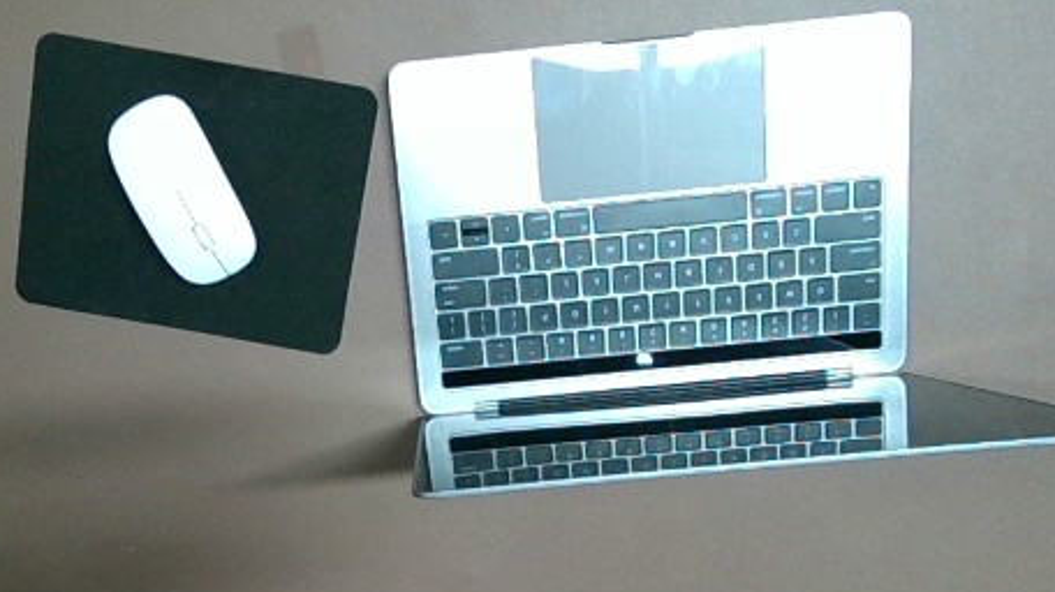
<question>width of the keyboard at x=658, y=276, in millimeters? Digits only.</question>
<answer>94</answer>
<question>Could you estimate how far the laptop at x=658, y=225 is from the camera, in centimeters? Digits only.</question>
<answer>53.8</answer>
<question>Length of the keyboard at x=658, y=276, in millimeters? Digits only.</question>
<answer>272</answer>
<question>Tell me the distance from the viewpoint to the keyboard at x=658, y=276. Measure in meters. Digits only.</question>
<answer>0.545</answer>
